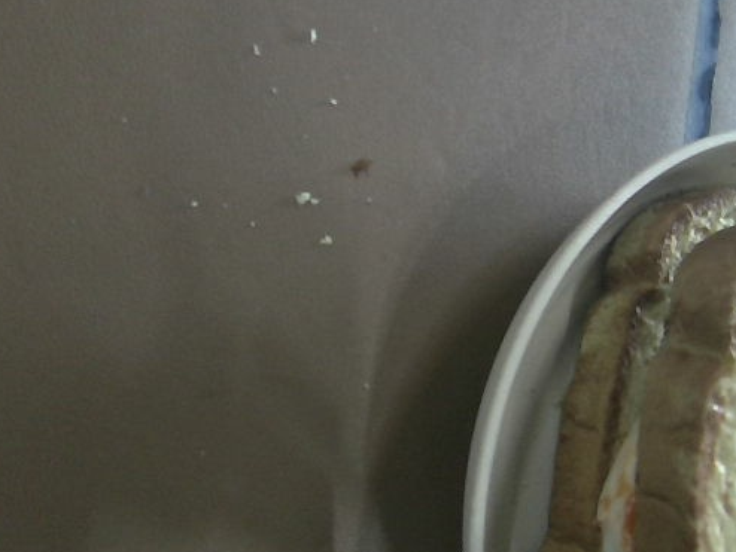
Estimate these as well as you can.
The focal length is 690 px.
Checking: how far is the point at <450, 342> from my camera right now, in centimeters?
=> 18.0 centimeters
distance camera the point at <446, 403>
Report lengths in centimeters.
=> 18.0 centimeters
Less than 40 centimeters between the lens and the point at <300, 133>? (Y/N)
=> Y
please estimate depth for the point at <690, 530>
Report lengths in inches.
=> 5.4 inches
